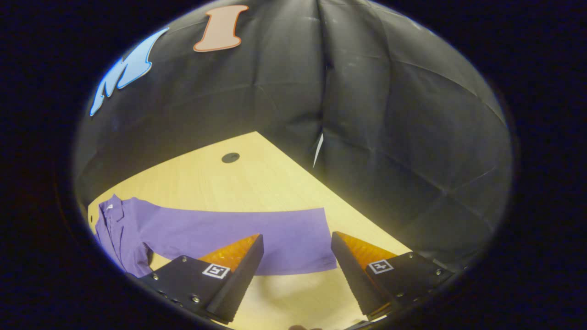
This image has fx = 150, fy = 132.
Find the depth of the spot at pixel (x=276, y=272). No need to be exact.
0.16 m
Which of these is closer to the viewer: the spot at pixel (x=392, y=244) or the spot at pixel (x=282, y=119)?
the spot at pixel (x=392, y=244)
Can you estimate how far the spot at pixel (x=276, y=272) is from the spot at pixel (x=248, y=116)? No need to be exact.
0.53 m
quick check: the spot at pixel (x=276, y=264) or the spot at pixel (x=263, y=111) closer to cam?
the spot at pixel (x=276, y=264)
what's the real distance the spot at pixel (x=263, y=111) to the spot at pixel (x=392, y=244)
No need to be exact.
0.58 m
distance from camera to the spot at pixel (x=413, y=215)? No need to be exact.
0.43 m
